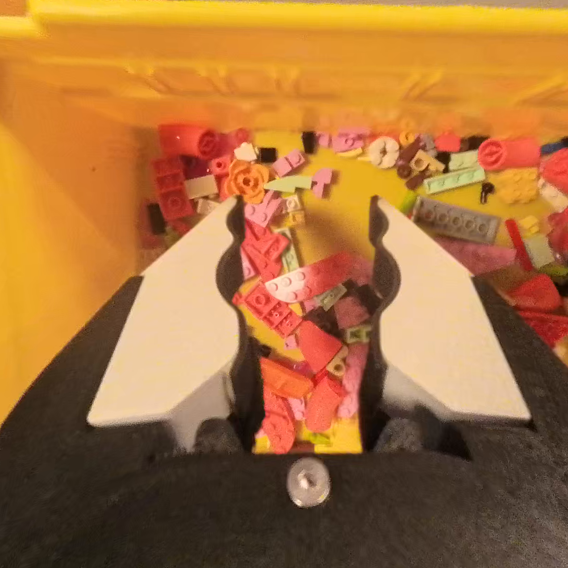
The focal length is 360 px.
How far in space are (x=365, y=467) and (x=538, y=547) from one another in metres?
0.022

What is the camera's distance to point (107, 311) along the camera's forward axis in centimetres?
8.7

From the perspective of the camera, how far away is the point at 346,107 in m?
0.140

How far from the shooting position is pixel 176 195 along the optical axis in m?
0.190

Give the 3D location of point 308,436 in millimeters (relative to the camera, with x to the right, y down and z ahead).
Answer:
(16, 86, 223)

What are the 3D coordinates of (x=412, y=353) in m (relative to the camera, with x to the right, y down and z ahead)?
(0.027, 0.014, 0.074)

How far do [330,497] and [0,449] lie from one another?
5.3cm

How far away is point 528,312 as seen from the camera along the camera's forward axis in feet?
0.634

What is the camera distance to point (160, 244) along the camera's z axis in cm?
20.0

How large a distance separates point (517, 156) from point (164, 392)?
7.28 inches

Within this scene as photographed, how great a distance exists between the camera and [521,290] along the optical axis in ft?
0.623

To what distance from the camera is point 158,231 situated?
7.59 inches

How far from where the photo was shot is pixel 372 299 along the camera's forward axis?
0.644 feet

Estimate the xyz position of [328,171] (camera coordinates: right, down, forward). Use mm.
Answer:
(24, -59, 178)

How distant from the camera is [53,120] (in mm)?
138
